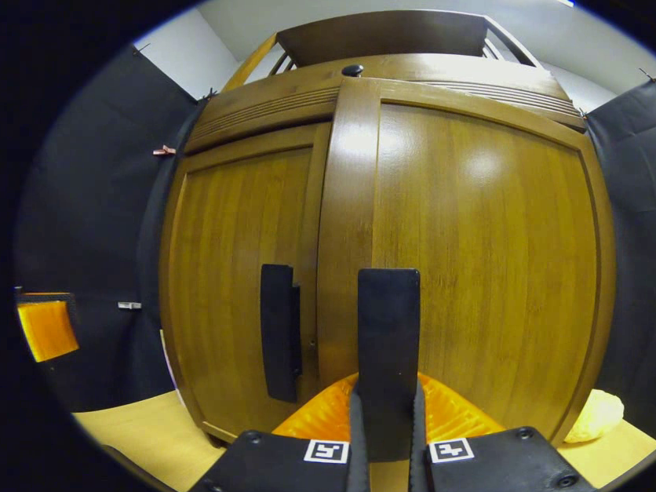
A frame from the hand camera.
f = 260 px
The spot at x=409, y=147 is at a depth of 21 centimeters.
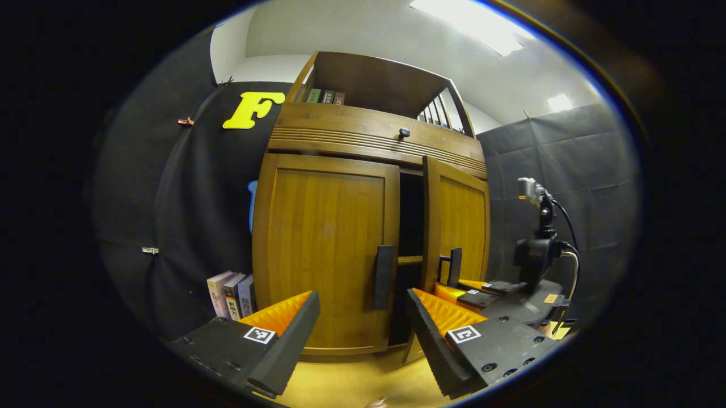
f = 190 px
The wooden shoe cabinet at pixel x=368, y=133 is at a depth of 37 centimeters.
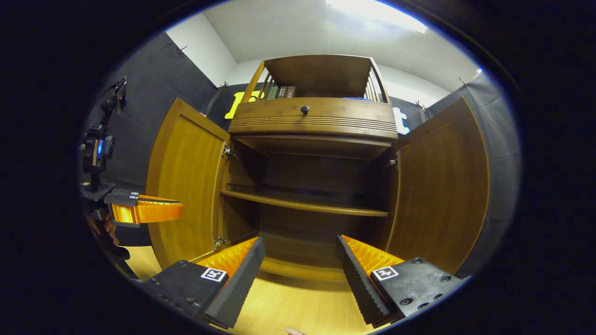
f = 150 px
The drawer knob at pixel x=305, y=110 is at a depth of 46 centimeters.
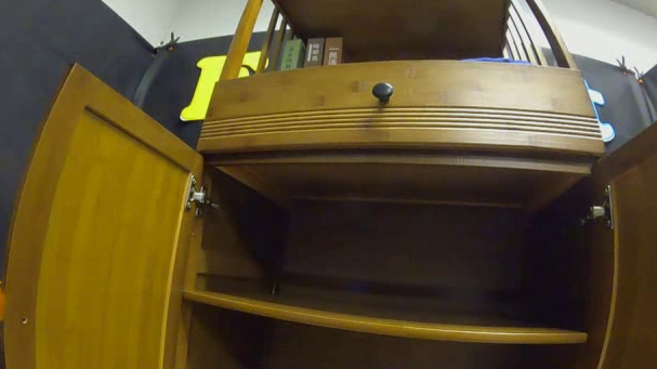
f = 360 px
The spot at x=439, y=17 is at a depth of 87 centimeters.
